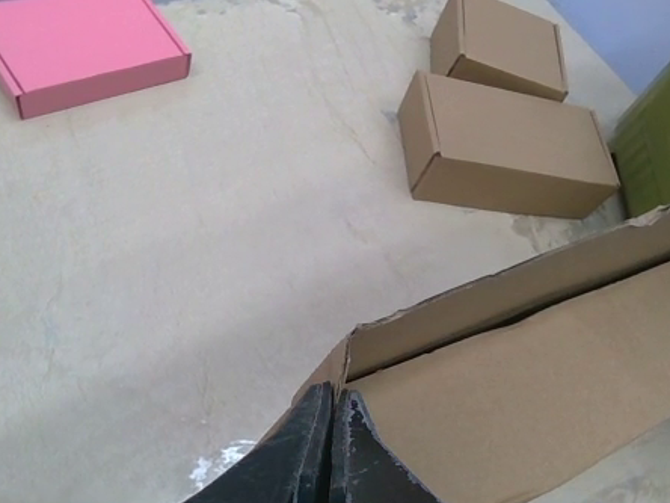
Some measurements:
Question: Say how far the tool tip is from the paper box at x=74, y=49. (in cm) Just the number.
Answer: 38.6

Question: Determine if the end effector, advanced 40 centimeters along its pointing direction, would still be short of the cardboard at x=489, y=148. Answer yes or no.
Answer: No

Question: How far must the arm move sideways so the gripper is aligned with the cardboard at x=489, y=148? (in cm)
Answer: 10.9 right

